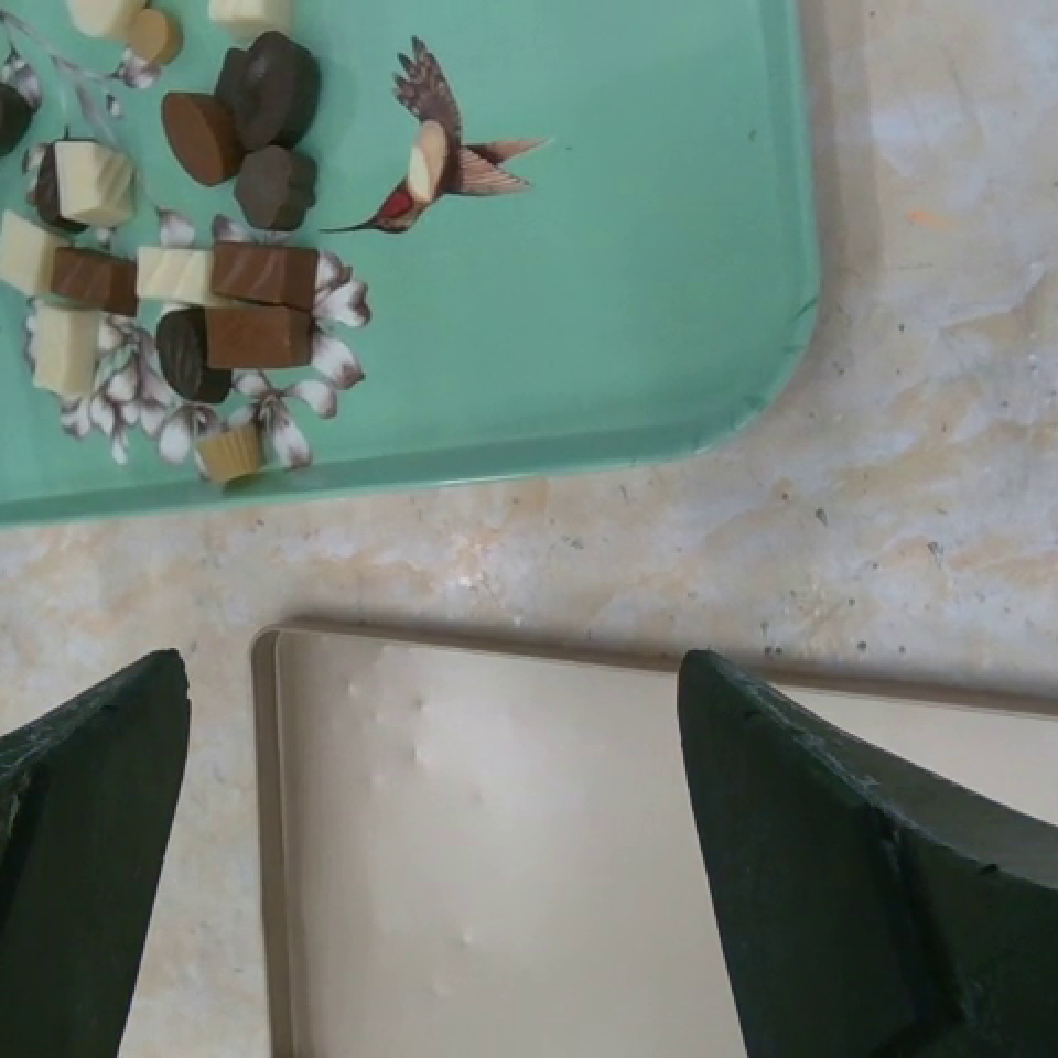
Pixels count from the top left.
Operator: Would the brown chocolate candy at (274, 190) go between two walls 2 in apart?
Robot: Yep
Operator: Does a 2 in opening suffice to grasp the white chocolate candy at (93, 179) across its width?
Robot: Yep
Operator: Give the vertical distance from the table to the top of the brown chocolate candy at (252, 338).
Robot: 0.8 in
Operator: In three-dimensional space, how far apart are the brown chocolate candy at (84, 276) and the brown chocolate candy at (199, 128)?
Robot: 3.1 in
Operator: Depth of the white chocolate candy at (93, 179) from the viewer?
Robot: 13.5 in
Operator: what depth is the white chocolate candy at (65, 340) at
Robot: 14.8 in
